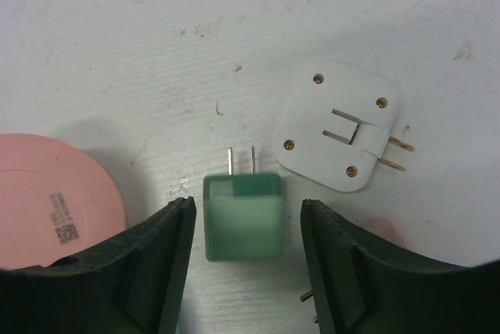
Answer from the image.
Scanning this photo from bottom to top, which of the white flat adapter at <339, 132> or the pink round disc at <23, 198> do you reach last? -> the white flat adapter
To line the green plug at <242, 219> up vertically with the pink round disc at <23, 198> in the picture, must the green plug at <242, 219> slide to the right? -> no
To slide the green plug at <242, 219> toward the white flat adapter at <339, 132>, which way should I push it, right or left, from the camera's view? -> right
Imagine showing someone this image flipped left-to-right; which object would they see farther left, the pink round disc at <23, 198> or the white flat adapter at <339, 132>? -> the white flat adapter
